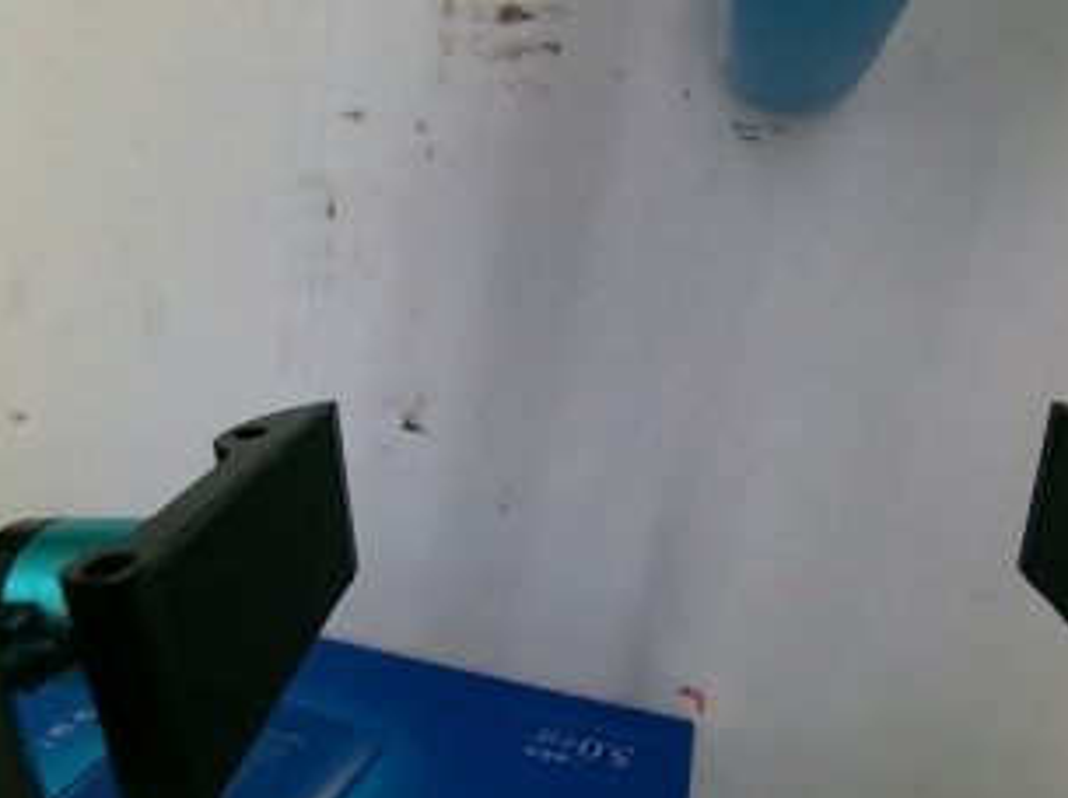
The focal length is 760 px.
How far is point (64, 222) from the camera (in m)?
0.265
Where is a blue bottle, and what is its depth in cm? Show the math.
Location: (775, 78)
Edge pixels: (723, 56), (873, 56)
Size in the image = 873 - 723 = 150 px
Physical size ≈ 4.0 cm
Depth = focal length × physical size / size in the image = 760 × 4.0 / 150 = 20.3 cm
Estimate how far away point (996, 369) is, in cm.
23.2
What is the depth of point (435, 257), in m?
0.249
